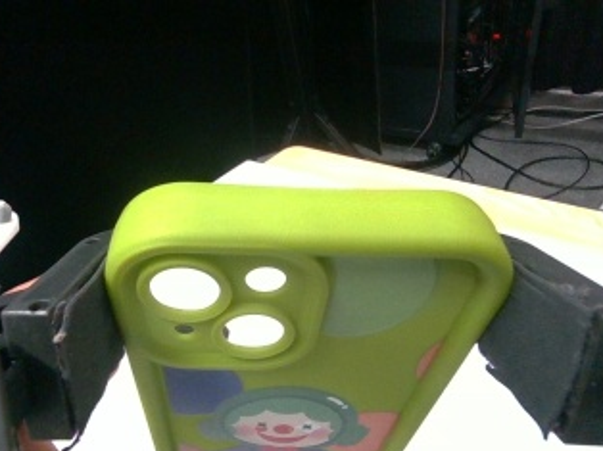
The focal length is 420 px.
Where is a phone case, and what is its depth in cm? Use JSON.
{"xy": [308, 300], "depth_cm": 7.6}
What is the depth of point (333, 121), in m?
1.60
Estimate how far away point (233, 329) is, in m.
0.08
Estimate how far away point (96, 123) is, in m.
1.08
